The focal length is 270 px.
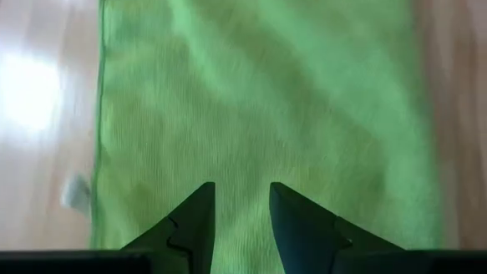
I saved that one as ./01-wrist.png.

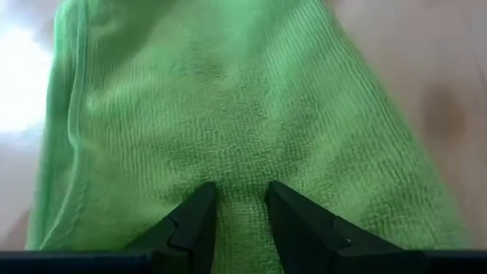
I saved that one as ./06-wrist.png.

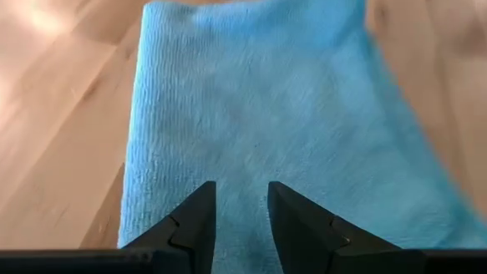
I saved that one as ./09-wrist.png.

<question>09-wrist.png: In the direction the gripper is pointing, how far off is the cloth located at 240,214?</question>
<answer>15 millimetres</answer>
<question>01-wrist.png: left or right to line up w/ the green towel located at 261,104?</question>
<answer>Right</answer>
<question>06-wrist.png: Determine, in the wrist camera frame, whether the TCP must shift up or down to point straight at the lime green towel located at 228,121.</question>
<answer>Up</answer>
